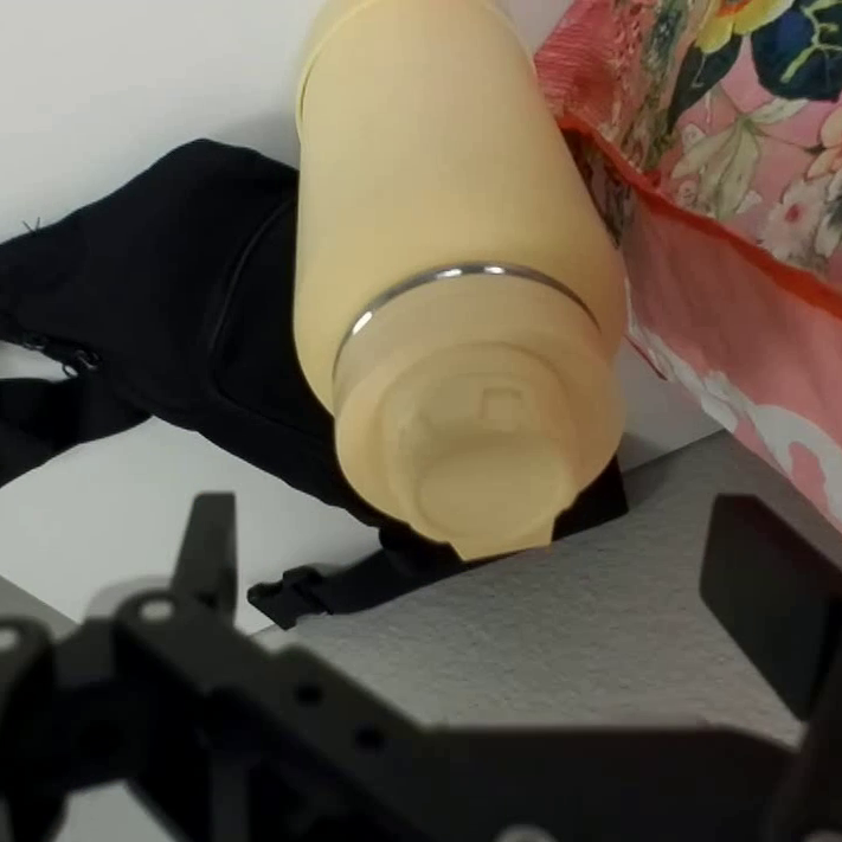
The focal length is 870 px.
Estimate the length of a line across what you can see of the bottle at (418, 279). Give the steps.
Physical size: about 8.6 cm
Edge pixels: (296, 279), (623, 279)
Apparent size = 623 - 296 = 327 px
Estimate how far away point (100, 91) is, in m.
0.382
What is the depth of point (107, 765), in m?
0.117
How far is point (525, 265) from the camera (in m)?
0.206
